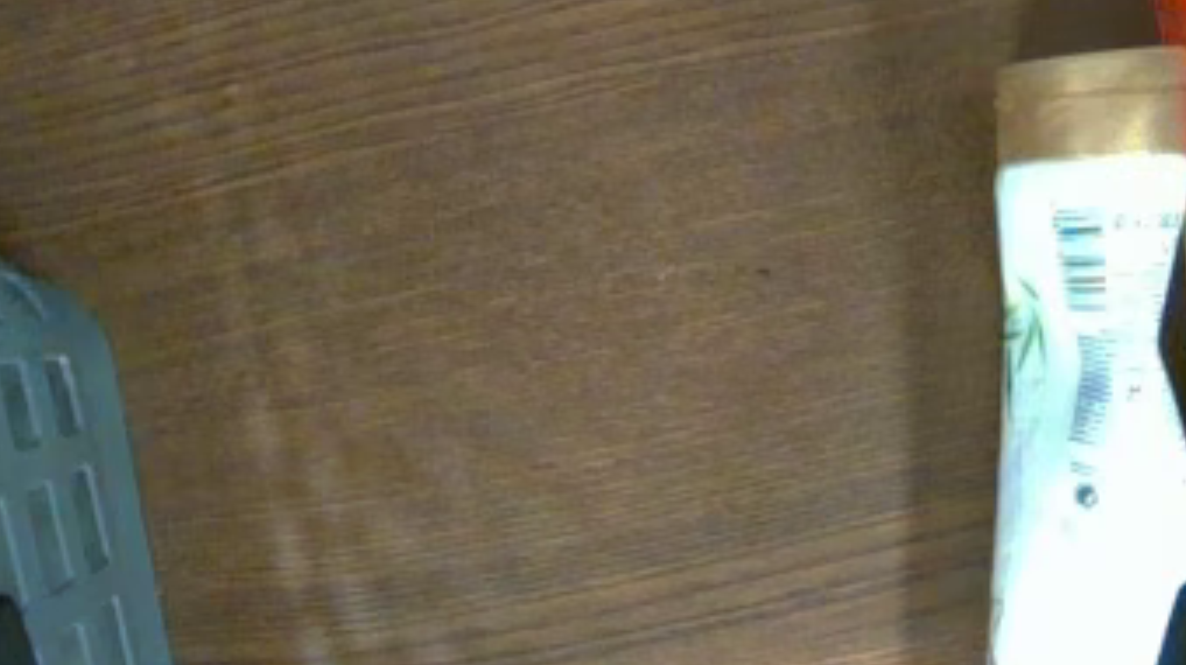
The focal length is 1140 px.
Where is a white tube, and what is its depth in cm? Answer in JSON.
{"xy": [1103, 505], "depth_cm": 29.6}
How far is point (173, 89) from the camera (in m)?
0.363
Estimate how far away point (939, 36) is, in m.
0.334
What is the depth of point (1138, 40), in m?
0.327
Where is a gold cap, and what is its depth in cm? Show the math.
Position in the image: (1086, 106)
Opposite edges: (1091, 53), (1097, 155)
Span in the image = √((1097 − 1091)² + (155 − 53)²) = 102 px
True span ≈ 2.6 cm
Depth = focal length × true span / span in the image = 1140 × 2.6 / 102 = 29.1 cm
